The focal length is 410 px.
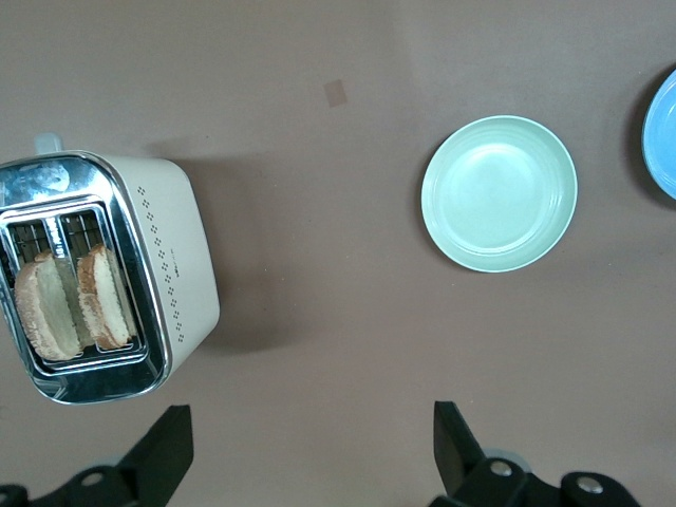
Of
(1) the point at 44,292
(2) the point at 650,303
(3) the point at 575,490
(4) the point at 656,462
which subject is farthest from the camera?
(4) the point at 656,462

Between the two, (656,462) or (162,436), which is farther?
(656,462)

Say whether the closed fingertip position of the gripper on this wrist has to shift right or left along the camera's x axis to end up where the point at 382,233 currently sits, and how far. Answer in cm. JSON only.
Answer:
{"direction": "right", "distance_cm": 6.7}

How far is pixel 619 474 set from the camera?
0.62 metres

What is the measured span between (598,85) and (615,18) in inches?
3.04

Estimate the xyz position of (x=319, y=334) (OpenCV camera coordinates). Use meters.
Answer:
(-0.031, 0.109, 0.588)

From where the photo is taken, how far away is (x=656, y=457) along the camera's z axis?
0.61 metres

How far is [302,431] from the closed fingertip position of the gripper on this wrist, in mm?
500

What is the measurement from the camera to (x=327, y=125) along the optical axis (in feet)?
1.74

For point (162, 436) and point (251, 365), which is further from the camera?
point (251, 365)

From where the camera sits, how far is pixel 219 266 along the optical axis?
57.2 centimetres

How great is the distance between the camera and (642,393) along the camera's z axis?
592 mm

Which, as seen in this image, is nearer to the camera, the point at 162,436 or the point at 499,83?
the point at 162,436

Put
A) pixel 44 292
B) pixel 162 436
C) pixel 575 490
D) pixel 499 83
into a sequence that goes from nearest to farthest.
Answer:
1. pixel 575 490
2. pixel 162 436
3. pixel 44 292
4. pixel 499 83

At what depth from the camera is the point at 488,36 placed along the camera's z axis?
507mm

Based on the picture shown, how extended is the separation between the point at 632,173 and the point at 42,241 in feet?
2.29

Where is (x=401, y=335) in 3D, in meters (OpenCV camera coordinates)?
(0.086, 0.110, 0.585)

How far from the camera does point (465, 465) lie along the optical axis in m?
0.11

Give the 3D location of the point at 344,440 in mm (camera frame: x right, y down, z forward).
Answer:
(5, 278, 620)

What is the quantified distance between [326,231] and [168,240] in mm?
205

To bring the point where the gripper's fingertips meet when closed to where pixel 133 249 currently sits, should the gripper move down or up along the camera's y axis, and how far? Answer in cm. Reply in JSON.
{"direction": "up", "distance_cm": 7.0}

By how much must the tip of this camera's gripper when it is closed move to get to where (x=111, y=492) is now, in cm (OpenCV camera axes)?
(-4.5, -0.6, -6.7)

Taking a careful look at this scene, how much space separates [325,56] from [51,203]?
0.35m

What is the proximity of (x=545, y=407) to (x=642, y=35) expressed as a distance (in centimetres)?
50.9

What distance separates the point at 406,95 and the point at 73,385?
0.50m

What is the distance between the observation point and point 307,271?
0.57m

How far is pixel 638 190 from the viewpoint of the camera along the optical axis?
537 mm
